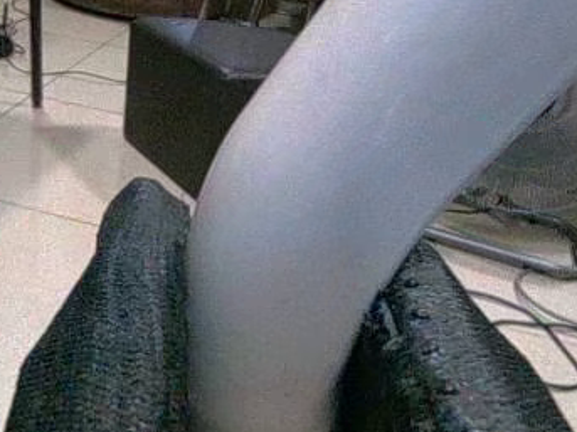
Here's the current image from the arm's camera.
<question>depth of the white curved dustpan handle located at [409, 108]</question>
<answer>Estimated at 63 millimeters.</answer>
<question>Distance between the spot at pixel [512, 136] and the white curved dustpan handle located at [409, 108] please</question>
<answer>About 12 millimeters, straight-line.</answer>
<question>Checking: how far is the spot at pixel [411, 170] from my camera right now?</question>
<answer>Looks like 65 millimeters.</answer>
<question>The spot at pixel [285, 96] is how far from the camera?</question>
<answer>Roughly 68 millimeters.</answer>
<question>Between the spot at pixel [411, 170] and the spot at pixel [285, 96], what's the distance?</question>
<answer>It comes to 14 millimeters.</answer>
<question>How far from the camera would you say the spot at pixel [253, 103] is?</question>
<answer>About 73 millimeters from the camera.</answer>
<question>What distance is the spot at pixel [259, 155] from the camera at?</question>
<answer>I'd estimate 68 millimeters.</answer>
